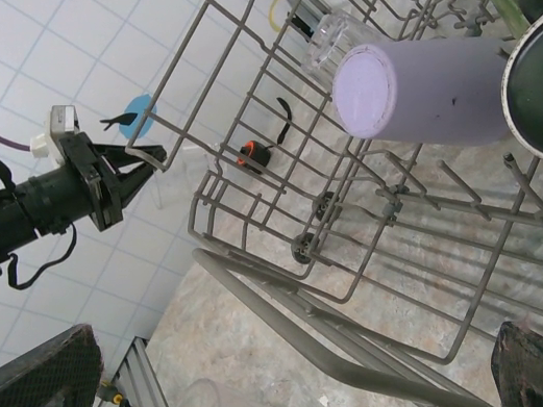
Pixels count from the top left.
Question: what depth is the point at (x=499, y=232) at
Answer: ~305 millimetres

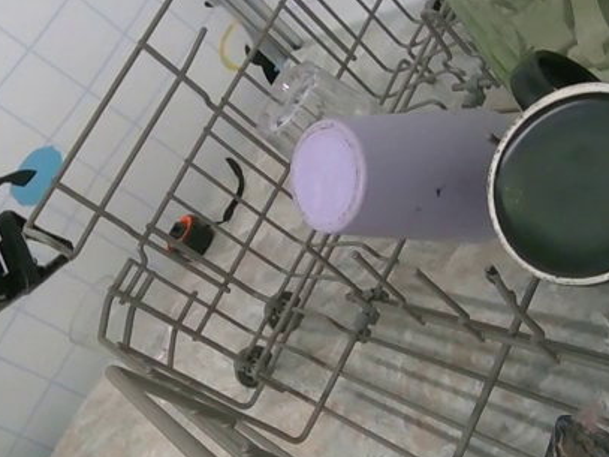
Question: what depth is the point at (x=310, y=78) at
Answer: ~439 millimetres

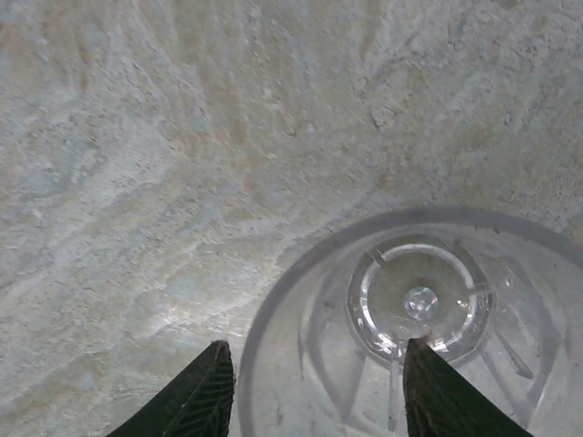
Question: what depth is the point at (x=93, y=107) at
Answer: ~191 millimetres

